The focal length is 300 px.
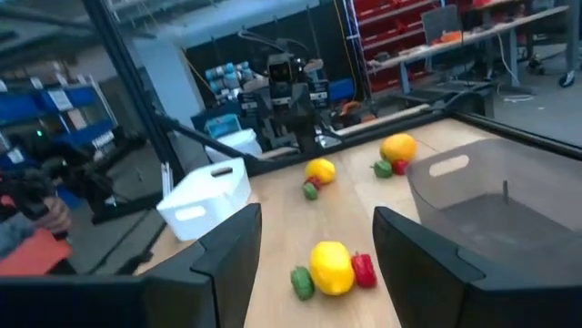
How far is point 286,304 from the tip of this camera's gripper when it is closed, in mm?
278

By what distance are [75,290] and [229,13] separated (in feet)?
13.921

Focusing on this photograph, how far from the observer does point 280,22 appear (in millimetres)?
3779

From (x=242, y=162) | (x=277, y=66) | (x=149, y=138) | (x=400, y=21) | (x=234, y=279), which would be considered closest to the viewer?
(x=234, y=279)

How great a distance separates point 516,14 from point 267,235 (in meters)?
3.887

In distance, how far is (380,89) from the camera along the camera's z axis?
12.923 ft

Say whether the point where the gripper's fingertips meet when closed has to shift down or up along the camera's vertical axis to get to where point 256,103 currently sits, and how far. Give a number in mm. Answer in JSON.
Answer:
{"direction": "up", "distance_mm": 142}

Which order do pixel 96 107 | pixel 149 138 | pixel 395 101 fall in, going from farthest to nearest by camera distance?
1. pixel 96 107
2. pixel 395 101
3. pixel 149 138

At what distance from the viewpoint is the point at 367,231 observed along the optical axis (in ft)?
1.395

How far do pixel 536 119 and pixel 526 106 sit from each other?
0.421 metres

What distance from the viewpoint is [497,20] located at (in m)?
3.145

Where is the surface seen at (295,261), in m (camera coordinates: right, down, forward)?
(0.003, 0.134, 0.414)

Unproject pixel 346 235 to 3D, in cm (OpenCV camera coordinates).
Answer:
(7.9, 10.1, 43.4)

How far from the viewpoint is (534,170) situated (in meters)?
0.349

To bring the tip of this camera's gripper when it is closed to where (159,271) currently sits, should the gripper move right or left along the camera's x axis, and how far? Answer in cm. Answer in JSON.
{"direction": "left", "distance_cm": 3.7}

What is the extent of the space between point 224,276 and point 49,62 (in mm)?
4593

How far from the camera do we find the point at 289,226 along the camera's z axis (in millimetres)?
506

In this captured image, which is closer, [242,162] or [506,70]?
[242,162]

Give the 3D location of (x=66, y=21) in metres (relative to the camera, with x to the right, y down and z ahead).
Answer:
(-2.459, -1.577, 3.180)

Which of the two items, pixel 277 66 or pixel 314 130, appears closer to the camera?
pixel 277 66

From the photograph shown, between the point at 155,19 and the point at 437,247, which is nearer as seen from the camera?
the point at 437,247

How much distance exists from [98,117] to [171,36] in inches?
52.99

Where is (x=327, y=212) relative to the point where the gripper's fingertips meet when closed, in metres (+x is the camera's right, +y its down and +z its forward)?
(0.050, 0.061, 0.400)

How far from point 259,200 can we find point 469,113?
52.5 cm

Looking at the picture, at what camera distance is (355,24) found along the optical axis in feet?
12.368

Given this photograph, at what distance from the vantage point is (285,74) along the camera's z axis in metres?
0.569

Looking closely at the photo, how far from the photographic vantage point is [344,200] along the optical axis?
528 mm
